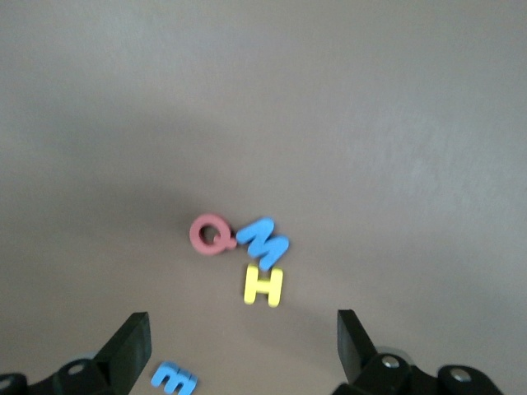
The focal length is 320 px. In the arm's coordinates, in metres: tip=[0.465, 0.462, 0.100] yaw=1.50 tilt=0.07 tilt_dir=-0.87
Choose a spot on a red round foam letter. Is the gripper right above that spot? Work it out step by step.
Red round foam letter: pixel (224, 242)
Spot straight below the gripper: (256, 253)
Offset right in the image ≈ -0.026 m
Offset up in the image ≈ 0.010 m
Image right, in the arm's axes = (cos(yaw), sin(yaw)) = (cos(1.50), sin(1.50)) = (0.071, 0.997)
Image up, in the arm's axes = (-sin(yaw), cos(yaw)) = (-0.997, 0.071)
Move = offset right × image right + offset up × image up = -0.026 × (0.071, 0.997) + 0.010 × (-0.997, 0.071) = (-0.012, -0.025) m
Goal = tip + move = (0.465, 0.462) + (-0.012, -0.025) = (0.453, 0.437) m
Length of the move = √((-0.012)² + (-0.025)²) = 0.028 m
Lined up (within 0.02 m)? 0.028 ≥ 0.02, so no
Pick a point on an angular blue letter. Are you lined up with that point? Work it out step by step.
Angular blue letter: pixel (272, 248)
Spot straight below the gripper: (256, 253)
Offset right in the image ≈ 0.012 m
Offset up in the image ≈ 0.005 m
Image right, in the arm's axes = (cos(yaw), sin(yaw)) = (cos(1.50), sin(1.50)) = (0.071, 0.997)
Image up, in the arm's axes = (-sin(yaw), cos(yaw)) = (-0.997, 0.071)
Move = offset right × image right + offset up × image up = 0.012 × (0.071, 0.997) + 0.005 × (-0.997, 0.071) = (-0.004, 0.012) m
Goal = tip + move = (0.465, 0.462) + (-0.004, 0.012) = (0.461, 0.474) m
Length of the move = √((-0.004)² + 0.012²) = 0.013 m
Lined up (within 0.02 m)? 0.013 < 0.02, so yes
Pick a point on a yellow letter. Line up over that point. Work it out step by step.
Yellow letter: pixel (272, 287)
Spot straight below the gripper: (256, 253)
Offset right in the image ≈ 0.011 m
Offset up in the image ≈ -0.029 m
Image right, in the arm's axes = (cos(yaw), sin(yaw)) = (cos(1.50), sin(1.50)) = (0.071, 0.997)
Image up, in the arm's axes = (-sin(yaw), cos(yaw)) = (-0.997, 0.071)
Move = offset right × image right + offset up × image up = 0.011 × (0.071, 0.997) + (-0.029) × (-0.997, 0.071) = (0.030, 0.009) m
Goal = tip + move = (0.465, 0.462) + (0.030, 0.009) = (0.495, 0.471) m
Length of the move = √(0.030² + 0.009²) = 0.031 m
Lined up already (within 0.02 m)? 0.031 ≥ 0.02, so no
